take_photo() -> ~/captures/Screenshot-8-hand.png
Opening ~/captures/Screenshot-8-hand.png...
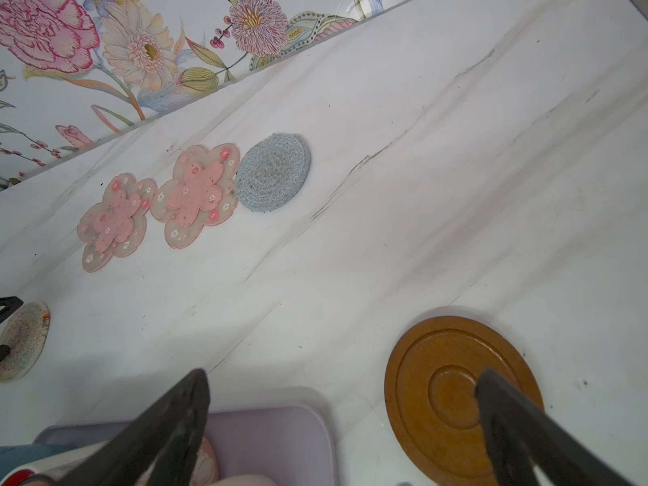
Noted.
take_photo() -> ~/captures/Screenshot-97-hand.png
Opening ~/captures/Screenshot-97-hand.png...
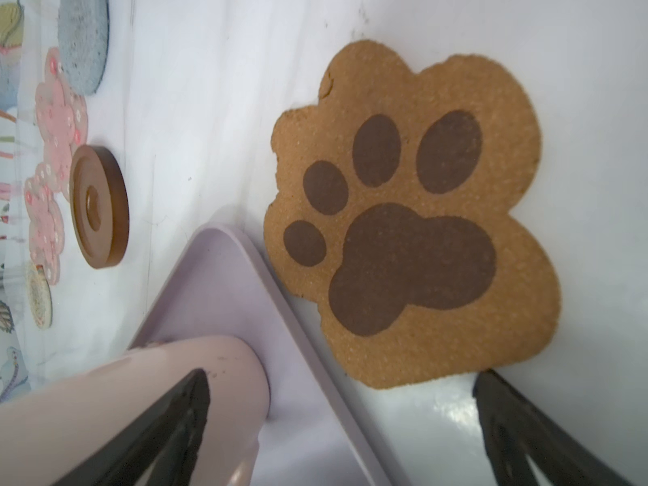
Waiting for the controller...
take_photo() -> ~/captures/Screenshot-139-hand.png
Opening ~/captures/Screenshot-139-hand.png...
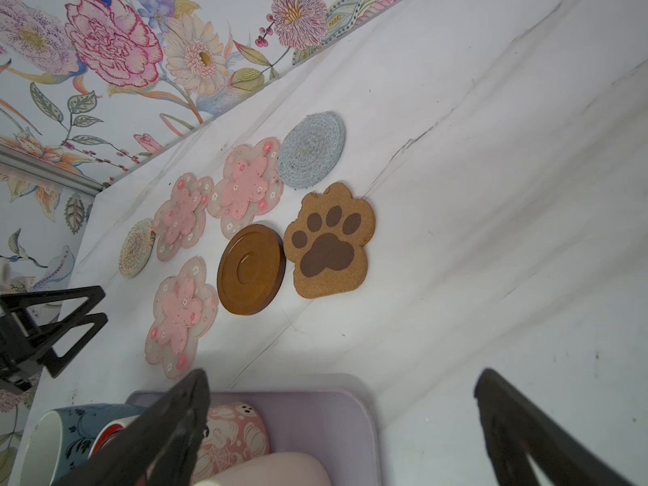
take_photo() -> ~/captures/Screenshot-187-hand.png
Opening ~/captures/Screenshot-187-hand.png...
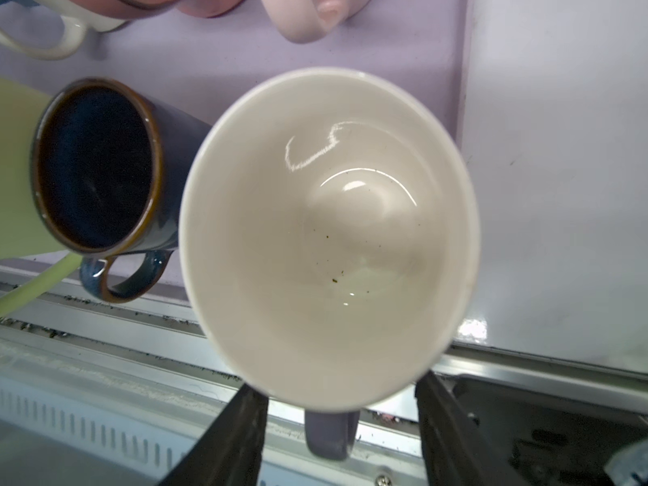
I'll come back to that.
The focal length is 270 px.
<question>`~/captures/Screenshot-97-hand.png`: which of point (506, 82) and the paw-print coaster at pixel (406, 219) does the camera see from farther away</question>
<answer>The paw-print coaster at pixel (406, 219) is deeper.</answer>
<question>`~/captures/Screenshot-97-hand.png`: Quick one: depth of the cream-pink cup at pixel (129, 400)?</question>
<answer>It's 0.110 metres away.</answer>
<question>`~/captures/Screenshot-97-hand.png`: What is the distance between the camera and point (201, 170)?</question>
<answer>Point (201, 170) sits about 0.176 metres away.</answer>
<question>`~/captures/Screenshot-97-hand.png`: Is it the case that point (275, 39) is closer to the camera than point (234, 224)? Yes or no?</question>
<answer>yes</answer>
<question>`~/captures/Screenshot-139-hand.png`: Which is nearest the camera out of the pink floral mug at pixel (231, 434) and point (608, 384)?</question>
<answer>Point (608, 384).</answer>
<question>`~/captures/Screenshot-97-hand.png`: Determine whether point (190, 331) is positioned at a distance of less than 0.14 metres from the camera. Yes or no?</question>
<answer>no</answer>
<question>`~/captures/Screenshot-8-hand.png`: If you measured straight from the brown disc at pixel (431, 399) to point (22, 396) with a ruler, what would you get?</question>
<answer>~0.529 metres</answer>
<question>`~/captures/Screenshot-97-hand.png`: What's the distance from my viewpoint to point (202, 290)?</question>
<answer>It's roughly 0.183 metres from the lens.</answer>
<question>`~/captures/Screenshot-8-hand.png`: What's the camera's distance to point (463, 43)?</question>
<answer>Maybe 0.302 metres.</answer>
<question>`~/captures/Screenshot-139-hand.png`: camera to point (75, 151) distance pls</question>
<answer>0.680 metres.</answer>
